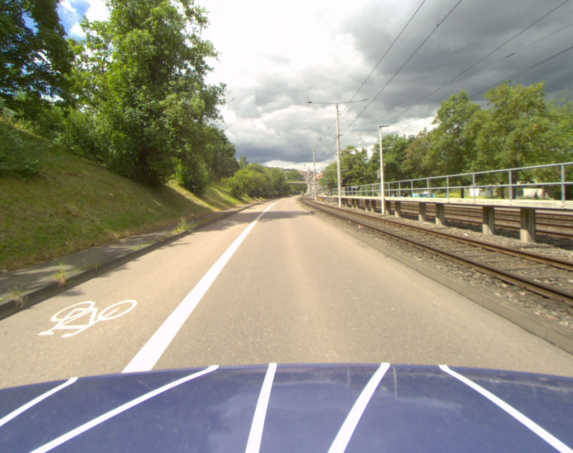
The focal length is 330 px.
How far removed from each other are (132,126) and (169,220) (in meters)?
6.50

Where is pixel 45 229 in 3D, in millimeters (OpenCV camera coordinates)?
(-6744, 65, 9038)

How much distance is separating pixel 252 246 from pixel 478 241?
721cm

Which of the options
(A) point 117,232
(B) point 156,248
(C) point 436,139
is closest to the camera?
(B) point 156,248

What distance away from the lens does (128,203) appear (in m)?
15.7

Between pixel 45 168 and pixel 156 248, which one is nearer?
pixel 156 248

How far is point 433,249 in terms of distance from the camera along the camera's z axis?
385 inches

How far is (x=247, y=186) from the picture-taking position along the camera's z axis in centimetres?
5186

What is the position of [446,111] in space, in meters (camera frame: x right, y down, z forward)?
(15.32, -11.14, 31.81)

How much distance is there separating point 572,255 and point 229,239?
10.0m

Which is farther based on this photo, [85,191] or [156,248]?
[85,191]

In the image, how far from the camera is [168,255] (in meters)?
9.56

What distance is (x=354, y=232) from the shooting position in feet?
44.3

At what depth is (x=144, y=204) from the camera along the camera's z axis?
17016mm

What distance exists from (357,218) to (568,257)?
12764 millimetres

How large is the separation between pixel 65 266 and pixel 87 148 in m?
17.6

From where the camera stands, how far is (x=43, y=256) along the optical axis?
774 centimetres

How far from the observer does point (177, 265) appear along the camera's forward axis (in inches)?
327

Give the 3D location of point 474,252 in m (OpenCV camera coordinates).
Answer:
(4.95, 0.66, 9.12)

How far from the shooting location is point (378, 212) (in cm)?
2456

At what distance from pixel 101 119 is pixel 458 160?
1226 inches

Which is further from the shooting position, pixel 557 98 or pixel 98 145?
pixel 557 98

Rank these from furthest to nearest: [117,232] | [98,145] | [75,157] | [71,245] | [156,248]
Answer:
[98,145]
[75,157]
[117,232]
[156,248]
[71,245]
